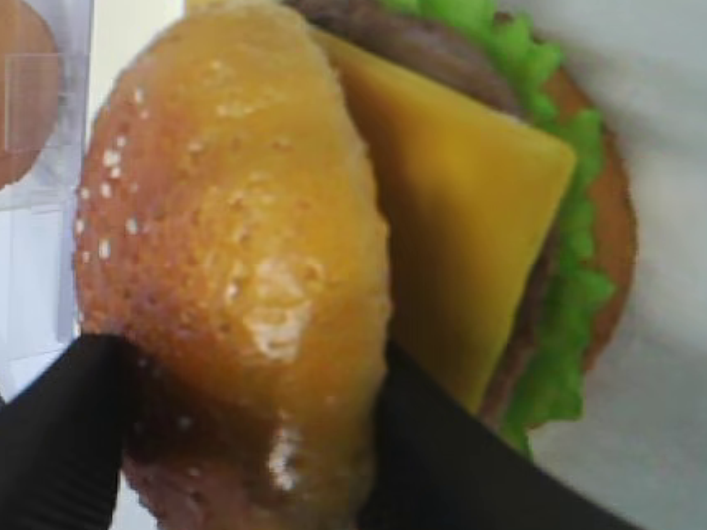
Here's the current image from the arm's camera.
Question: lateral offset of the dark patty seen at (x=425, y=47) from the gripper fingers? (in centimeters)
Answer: Something like 2.8 cm right.

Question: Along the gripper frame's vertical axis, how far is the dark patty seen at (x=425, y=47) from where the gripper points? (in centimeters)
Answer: The TCP, moving up or down in the tool frame to center on the dark patty seen at (x=425, y=47), needs to go 4.6 cm up.

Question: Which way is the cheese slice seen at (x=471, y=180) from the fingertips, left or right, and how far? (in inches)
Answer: 1.2 in right to line up with the cheese slice seen at (x=471, y=180).

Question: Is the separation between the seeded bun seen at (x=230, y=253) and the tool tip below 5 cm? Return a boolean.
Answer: true

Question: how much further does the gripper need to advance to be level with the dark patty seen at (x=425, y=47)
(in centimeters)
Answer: Roughly 2.1 cm ahead of the tips.

